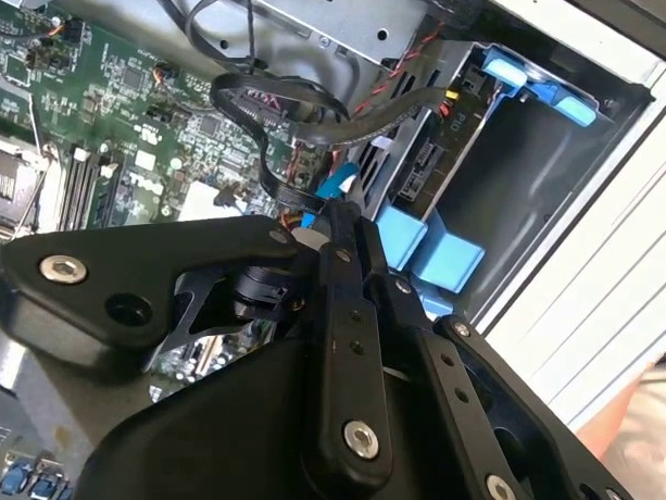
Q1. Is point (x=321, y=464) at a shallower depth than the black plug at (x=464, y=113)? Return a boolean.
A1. true

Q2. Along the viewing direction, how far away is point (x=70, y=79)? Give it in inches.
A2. Point (x=70, y=79) sits about 11.8 inches away.

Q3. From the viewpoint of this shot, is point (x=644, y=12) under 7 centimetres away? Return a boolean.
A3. false

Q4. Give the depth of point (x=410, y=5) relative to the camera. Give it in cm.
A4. 20.3 centimetres or so.

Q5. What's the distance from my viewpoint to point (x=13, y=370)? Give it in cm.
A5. Looks like 6.6 centimetres.

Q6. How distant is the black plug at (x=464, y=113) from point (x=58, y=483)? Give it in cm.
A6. Approximately 39.5 centimetres.

